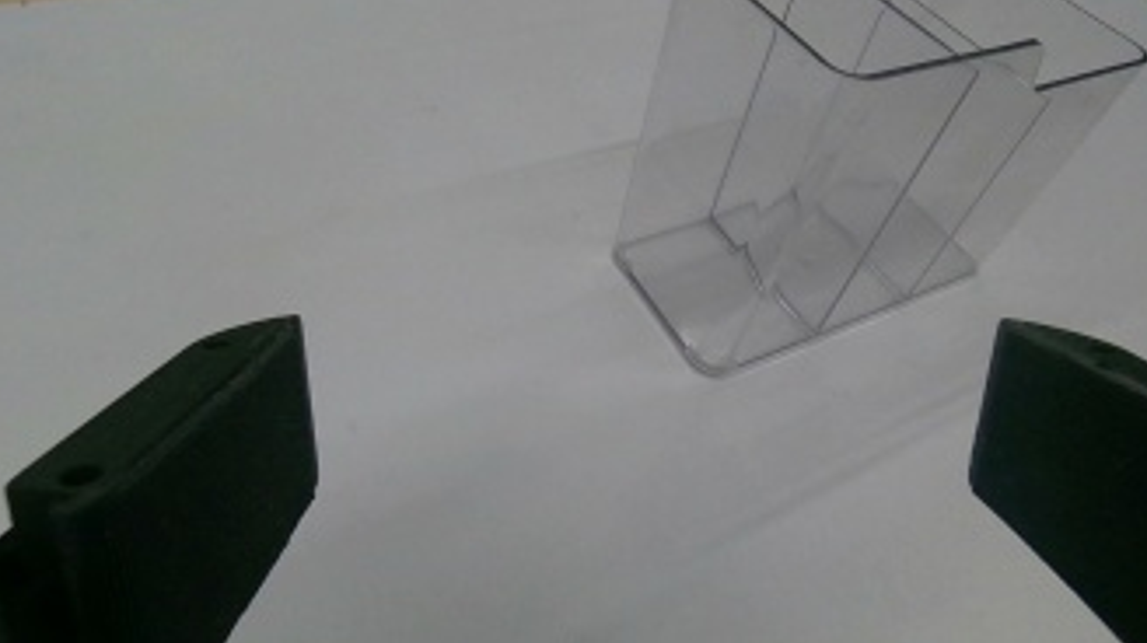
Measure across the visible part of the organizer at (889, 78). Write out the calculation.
Actual span ≈ 12.7 cm
Edge pixels: (638, 150), (1068, 150)
Span in the image = 1068 - 638 = 430 px
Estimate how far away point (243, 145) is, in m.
0.254
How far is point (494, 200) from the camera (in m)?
0.256
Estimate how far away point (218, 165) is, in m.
0.246
